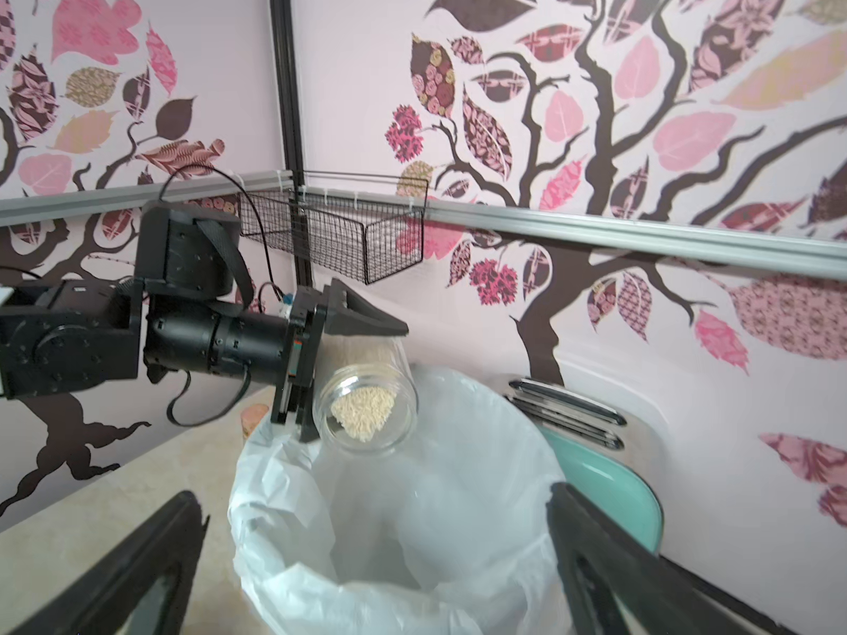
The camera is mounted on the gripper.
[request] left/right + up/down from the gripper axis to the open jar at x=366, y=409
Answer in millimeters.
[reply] left: 9, then down: 114
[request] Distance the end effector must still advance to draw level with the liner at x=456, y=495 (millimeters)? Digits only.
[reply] 197
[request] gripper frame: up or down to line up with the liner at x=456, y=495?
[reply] down
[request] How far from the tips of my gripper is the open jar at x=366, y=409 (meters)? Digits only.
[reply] 0.199
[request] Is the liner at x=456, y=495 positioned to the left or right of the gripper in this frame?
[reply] right
